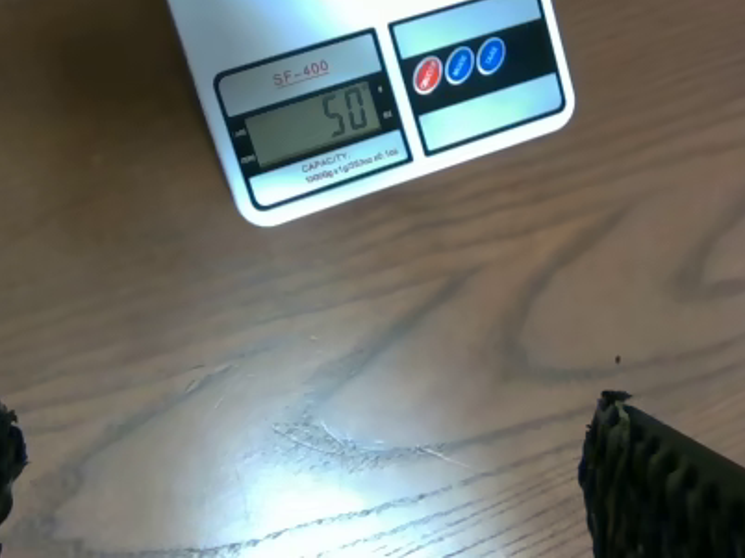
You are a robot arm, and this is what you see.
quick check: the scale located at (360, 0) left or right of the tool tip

Right.

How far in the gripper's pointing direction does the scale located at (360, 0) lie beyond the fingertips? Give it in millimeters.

181 millimeters.

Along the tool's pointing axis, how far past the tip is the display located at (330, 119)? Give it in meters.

0.162 meters.

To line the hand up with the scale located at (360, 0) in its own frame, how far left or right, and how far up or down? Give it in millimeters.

21 millimeters to the right / 47 millimeters up.

